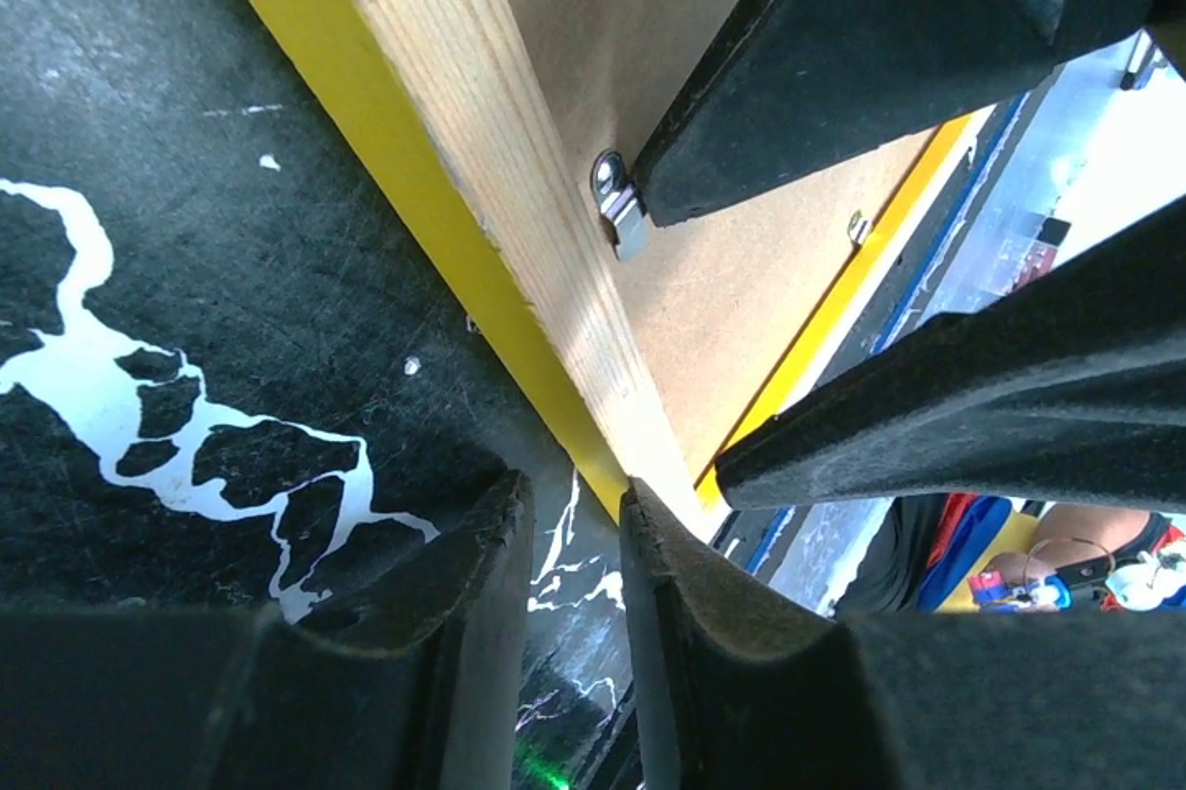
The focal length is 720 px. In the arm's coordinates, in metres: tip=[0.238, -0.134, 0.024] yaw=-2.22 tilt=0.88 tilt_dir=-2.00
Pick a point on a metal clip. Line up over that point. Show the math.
Metal clip: at (616, 193)
Where the gripper would land: (536, 465)
Error right in the picture ≈ 0.011 m
Error up in the picture ≈ 0.061 m
Picture right, in the arm's axes = (cos(yaw), sin(yaw)) = (cos(-2.22), sin(-2.22)) = (-0.605, -0.797)
Picture up, in the arm's axes = (-sin(yaw), cos(yaw)) = (0.797, -0.605)
Move = error right × picture right + error up × picture up = 0.011 × (-0.605, -0.797) + 0.061 × (0.797, -0.605) = (0.042, -0.046) m
New position = tip + move = (0.238, -0.134) + (0.042, -0.046) = (0.280, -0.180) m
Length of the move = √(0.042² + (-0.046)²) = 0.062 m
Lined up to begin with (within 0.02 m)? 0.062 ≥ 0.02, so no
